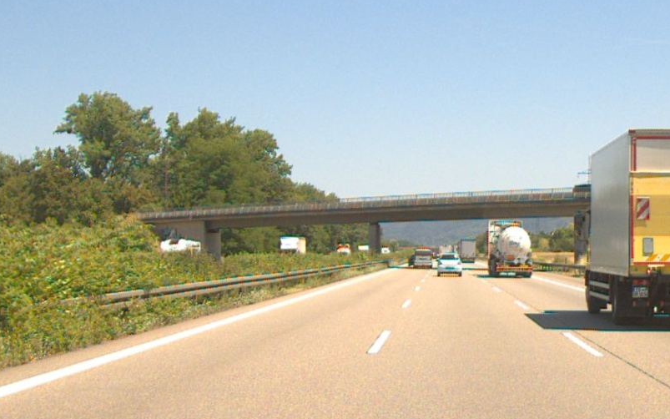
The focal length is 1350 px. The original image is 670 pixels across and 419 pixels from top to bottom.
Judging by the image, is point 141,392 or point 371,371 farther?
point 371,371

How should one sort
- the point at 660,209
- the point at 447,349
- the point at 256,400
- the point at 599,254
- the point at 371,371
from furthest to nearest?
the point at 599,254
the point at 660,209
the point at 447,349
the point at 371,371
the point at 256,400

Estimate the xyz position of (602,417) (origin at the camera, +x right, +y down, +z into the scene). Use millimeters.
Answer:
(2474, 1842, 12280)

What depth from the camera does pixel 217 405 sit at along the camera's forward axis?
44.5ft

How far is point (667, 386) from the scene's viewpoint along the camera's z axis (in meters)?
15.2

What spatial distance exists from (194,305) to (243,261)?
18157 millimetres

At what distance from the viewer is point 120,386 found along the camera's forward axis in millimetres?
15264

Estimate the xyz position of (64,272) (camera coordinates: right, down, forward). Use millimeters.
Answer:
(-4352, 986, 22437)

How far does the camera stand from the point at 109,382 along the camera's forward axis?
15.9 metres

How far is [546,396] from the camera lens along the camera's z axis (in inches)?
557

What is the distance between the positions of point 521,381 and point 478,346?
5.83m

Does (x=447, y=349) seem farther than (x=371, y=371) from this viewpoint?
Yes

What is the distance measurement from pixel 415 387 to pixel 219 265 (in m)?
27.2

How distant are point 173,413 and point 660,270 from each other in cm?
1531

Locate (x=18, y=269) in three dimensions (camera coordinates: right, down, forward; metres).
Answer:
(-4.64, 0.84, 20.50)

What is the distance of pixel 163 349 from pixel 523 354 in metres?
5.50

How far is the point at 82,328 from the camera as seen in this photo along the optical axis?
21639 millimetres

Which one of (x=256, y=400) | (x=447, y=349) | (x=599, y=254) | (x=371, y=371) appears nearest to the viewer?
(x=256, y=400)

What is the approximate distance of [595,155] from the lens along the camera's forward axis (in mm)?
33333

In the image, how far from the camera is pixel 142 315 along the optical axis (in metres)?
26.2

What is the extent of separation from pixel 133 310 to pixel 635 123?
404 inches

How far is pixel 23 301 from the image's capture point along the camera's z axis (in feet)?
64.2
